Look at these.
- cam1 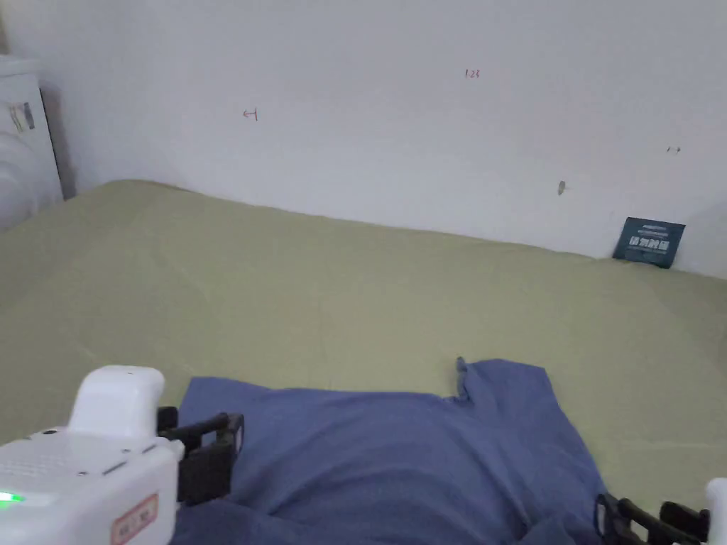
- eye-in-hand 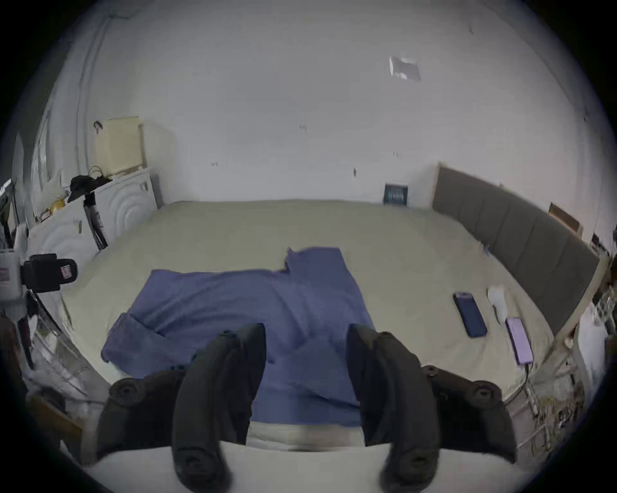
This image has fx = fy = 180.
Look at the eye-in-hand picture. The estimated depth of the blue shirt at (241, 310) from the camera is 38 cm.
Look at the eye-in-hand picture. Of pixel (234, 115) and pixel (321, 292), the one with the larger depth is pixel (234, 115).
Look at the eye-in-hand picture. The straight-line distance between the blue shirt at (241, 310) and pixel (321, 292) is 19 cm.
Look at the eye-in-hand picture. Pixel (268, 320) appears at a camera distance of 36 cm.
